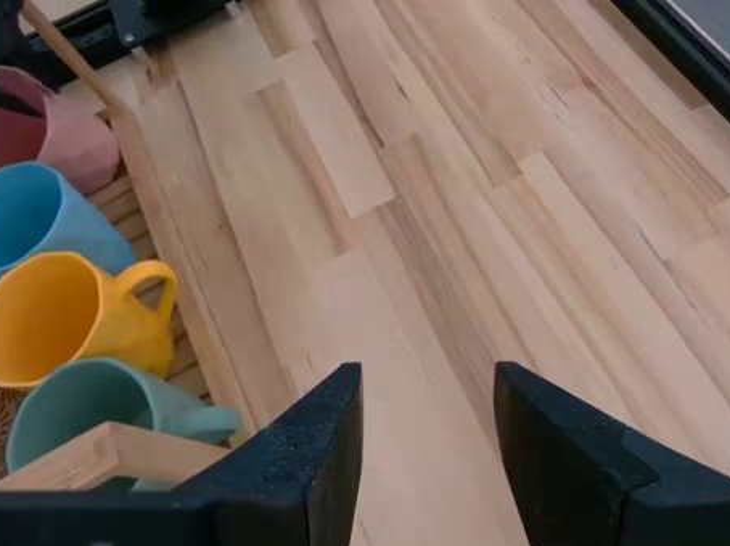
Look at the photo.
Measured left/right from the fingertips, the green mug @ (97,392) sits 0.184 m left.
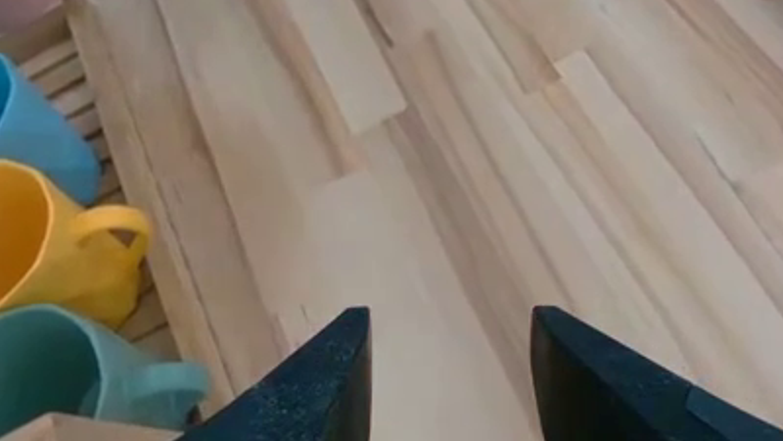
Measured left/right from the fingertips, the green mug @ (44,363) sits 0.190 m left.
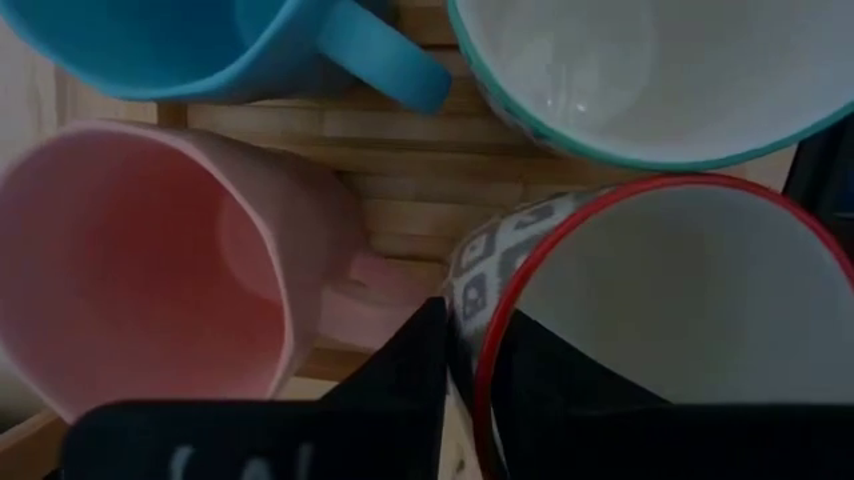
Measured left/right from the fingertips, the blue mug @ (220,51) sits 0.090 m left.
